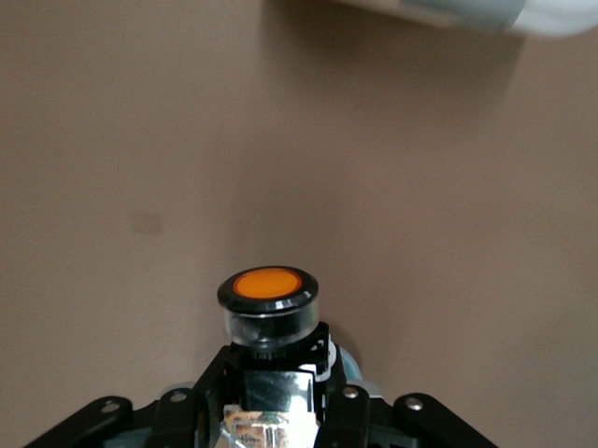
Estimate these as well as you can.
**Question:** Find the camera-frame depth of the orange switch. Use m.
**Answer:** around 0.132 meters

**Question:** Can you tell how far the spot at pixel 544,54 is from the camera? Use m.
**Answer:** around 0.364 meters

